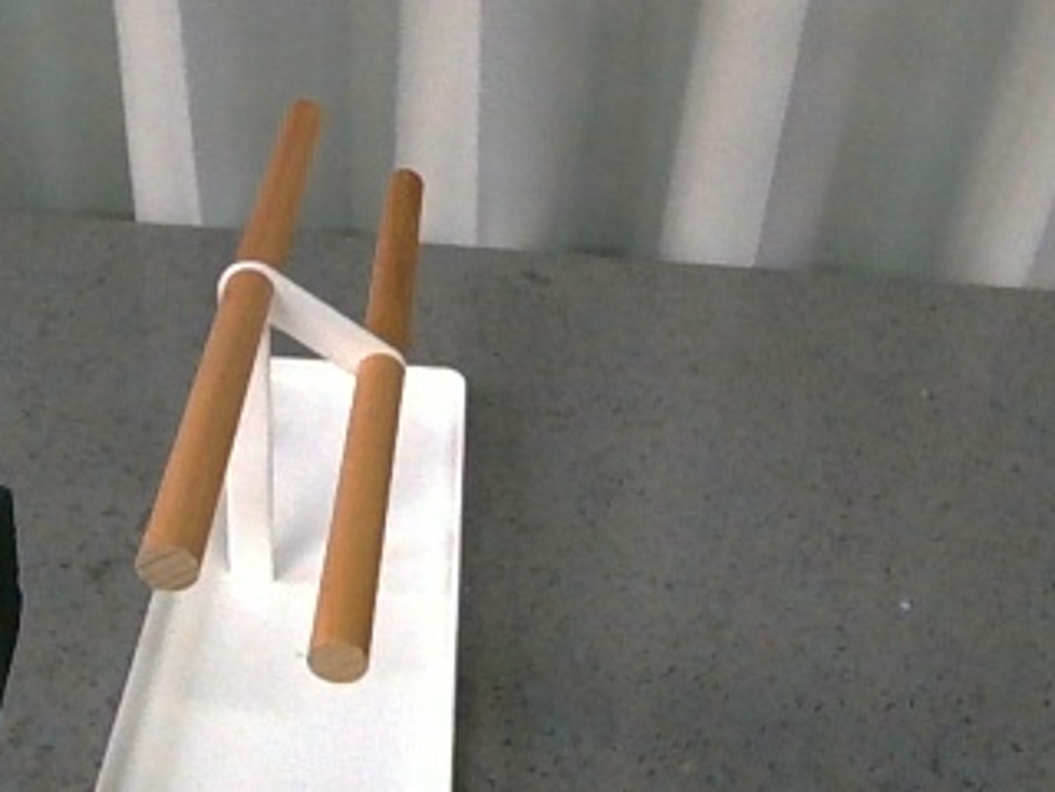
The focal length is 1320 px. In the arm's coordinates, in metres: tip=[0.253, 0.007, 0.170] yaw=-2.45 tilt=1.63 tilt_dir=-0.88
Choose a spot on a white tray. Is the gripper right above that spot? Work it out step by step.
White tray: at (252, 777)
Where the gripper would land: below the picture
Error right in the picture ≈ -0.054 m
Error up in the picture ≈ 0.209 m
Picture right, in the arm's axes = (cos(yaw), sin(yaw)) = (cos(-2.45), sin(-2.45)) = (-0.770, -0.638)
Picture up, in the arm's axes = (-sin(yaw), cos(yaw)) = (0.638, -0.770)
Move = error right · picture right + error up · picture up = -0.054 · (-0.770, -0.638) + 0.209 · (0.638, -0.770) = (0.175, -0.126) m
Goal = tip + move = (0.253, 0.007) + (0.175, -0.126) = (0.428, -0.119) m
Length of the move = √(0.175² + (-0.126)²) = 0.216 m
Lined up (within 0.02 m)? 0.216 ≥ 0.02, so no
